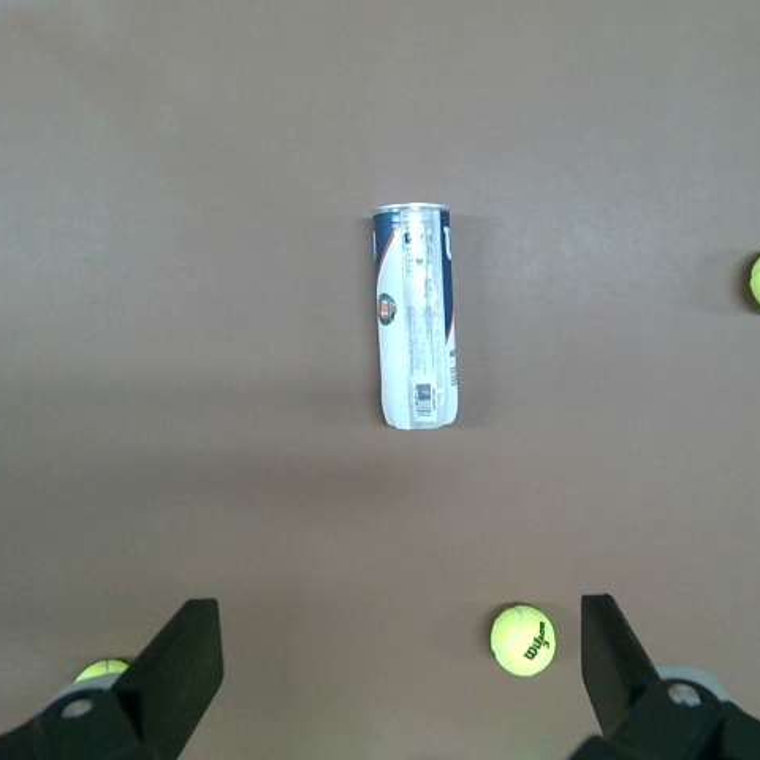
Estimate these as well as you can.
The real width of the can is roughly 72 mm.
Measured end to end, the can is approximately 208 mm.
